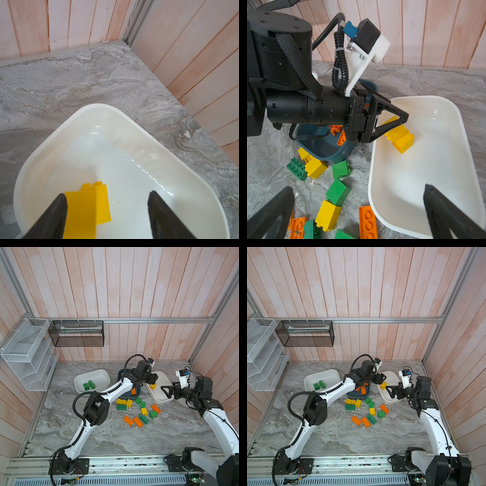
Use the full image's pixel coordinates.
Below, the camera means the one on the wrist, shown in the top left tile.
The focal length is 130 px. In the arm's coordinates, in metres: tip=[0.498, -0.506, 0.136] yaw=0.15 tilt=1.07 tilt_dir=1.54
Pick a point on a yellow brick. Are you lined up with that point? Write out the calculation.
Yellow brick: at (83, 211)
Where the gripper would land if lowered straight down: (84, 207)
Error right in the picture ≈ 0.000 m
Error up in the picture ≈ -0.003 m
Picture right, in the arm's axes = (cos(yaw), sin(yaw)) = (cos(0.15), sin(0.15)) = (0.989, 0.149)
Picture up, in the arm's axes = (-sin(yaw), cos(yaw)) = (-0.149, 0.989)
Move = error right × picture right + error up × picture up = 0.000 × (0.989, 0.149) + (-0.003) × (-0.149, 0.989) = (0.000, -0.003) m
Target = tip + move = (0.498, -0.506) + (0.000, -0.003) = (0.498, -0.509) m
Length of the move = √(0.000² + (-0.003)²) = 0.003 m
Lined up (within 0.02 m)? 0.003 < 0.02, so yes
